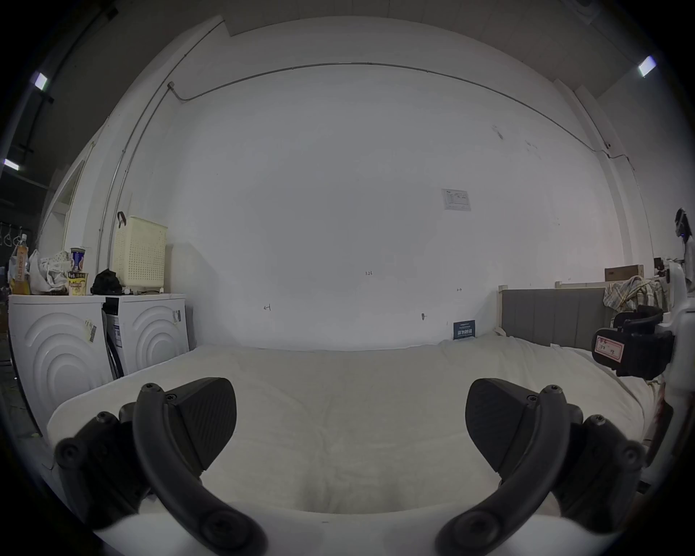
Prompt: I'd like the distance from the camera to pixel column 373, row 283. Report lengths in metres.
Response: 1.26 m

Prompt: Depth reading at pixel column 387, row 131 in metres?
Response: 1.32 m

Prompt: Could you check if pixel column 365, row 327 is closer to the camera than 2 m? (Y/N)
Response: Y

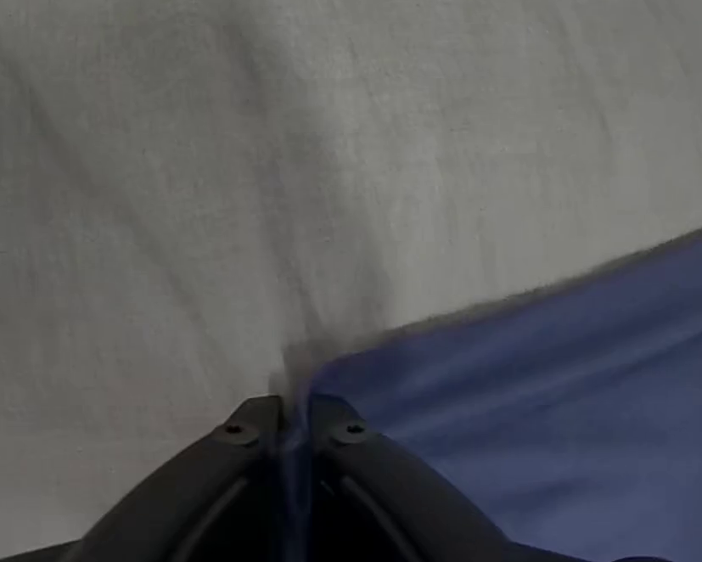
Prompt: I'd like the distance from the camera to pixel column 466, row 492. Report lengths in metres.
Response: 0.13 m

Prompt: Depth reading at pixel column 314, row 37 in metres?
Response: 0.13 m

Prompt: Could you check if pixel column 62, row 531 is closer to the camera than 0.08 m? (Y/N)
Response: N

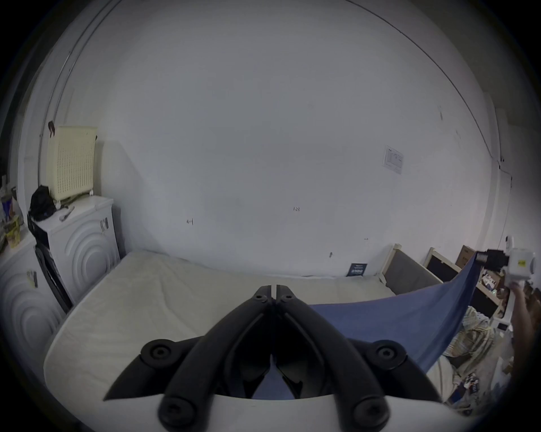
Prompt: I'd like the distance from the camera to pixel column 333, row 235. Report lengths in metres.
Response: 1.04 m

Prompt: Depth reading at pixel column 393, row 214 in metres?
Response: 1.03 m

Prompt: Could you check if pixel column 180, row 215 is closer to the camera than 2 m? (Y/N)
Response: Y

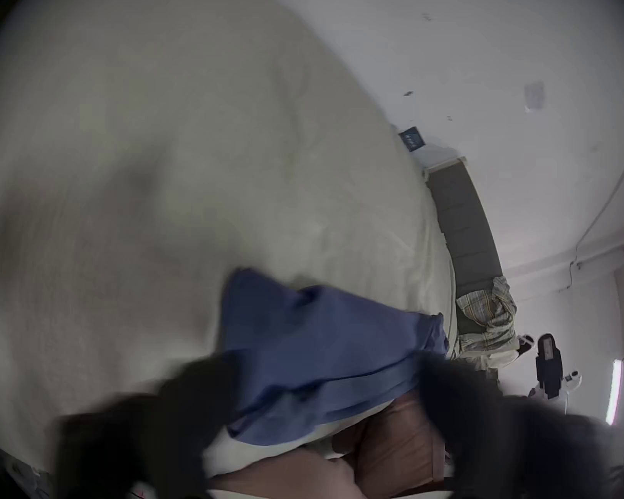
Prompt: I'd like the distance from the camera to pixel column 144, row 326. Report lengths in metres.
Response: 0.10 m

Prompt: Depth reading at pixel column 321, row 120 in metres?
Response: 0.33 m

Prompt: Could you check if pixel column 465, row 311 is closer to the camera than 2 m? (Y/N)
Response: Y

